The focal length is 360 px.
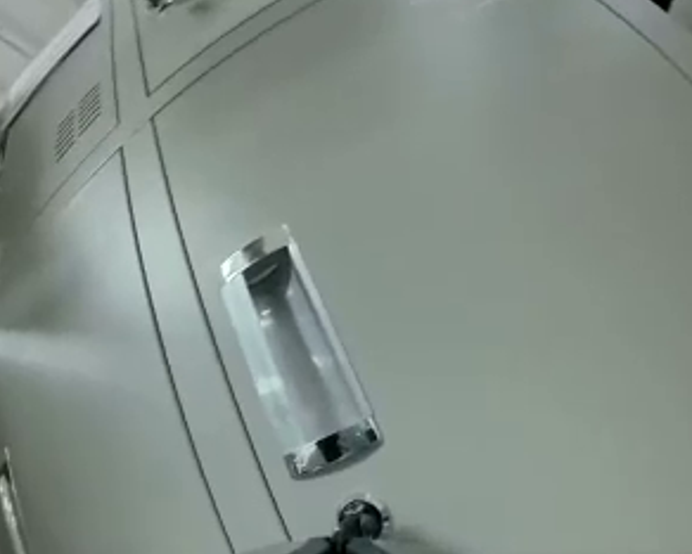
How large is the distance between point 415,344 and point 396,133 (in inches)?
3.82

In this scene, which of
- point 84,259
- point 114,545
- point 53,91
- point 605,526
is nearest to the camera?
point 605,526

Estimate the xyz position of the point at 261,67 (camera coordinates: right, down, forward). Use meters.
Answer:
(-0.050, -0.130, 0.214)

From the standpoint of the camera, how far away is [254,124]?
0.198 m

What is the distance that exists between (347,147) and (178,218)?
3.91 inches

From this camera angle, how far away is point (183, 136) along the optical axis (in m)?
0.217

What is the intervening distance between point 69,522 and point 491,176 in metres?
0.310

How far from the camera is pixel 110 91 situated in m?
0.284

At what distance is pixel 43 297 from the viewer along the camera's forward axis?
23.0cm

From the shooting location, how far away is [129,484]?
0.155 metres

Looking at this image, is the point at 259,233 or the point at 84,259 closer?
the point at 259,233

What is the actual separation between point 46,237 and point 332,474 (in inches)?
11.65

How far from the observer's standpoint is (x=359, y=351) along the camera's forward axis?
13.9 cm

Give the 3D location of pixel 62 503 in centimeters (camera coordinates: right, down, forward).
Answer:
(-19.2, 13.8, 16.8)

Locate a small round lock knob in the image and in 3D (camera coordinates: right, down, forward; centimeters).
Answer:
(359, 522), at (0.5, 9.1, 11.3)

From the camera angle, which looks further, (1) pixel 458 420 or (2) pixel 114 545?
(2) pixel 114 545

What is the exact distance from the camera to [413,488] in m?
0.115

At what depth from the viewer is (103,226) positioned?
0.726 feet
